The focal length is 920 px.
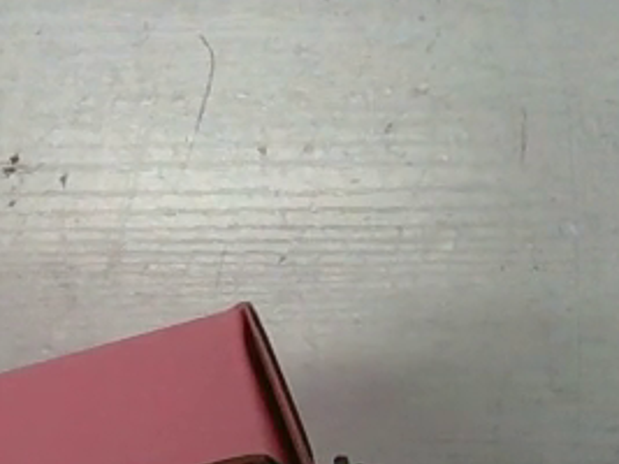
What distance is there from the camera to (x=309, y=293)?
0.194 m

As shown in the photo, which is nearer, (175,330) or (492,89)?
(175,330)

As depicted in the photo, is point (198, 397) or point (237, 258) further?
point (237, 258)

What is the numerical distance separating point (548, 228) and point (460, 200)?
0.063 ft

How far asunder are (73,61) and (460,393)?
0.360 feet

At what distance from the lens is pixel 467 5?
19.6 centimetres

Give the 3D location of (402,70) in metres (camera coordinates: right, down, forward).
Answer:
(0.019, -0.033, 0.196)

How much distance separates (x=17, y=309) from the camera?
0.659ft

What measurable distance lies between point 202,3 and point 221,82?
1.7cm

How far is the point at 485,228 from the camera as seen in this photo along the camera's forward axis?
0.192 meters

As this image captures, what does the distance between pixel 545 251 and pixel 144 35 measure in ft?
0.318

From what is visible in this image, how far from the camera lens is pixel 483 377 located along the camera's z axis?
0.189 m

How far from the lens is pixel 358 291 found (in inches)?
7.61

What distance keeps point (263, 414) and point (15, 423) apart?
0.030 m

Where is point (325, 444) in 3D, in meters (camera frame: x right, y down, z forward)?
(0.003, 0.045, 0.192)

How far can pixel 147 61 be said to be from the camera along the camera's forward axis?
0.662ft

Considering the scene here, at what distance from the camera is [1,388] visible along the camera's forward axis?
111 mm

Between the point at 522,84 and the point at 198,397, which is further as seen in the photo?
the point at 522,84

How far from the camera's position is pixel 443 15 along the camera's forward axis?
196mm

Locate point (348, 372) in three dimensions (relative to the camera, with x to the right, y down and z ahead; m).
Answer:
(0.008, 0.030, 0.192)

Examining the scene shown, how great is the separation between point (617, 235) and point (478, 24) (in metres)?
0.052
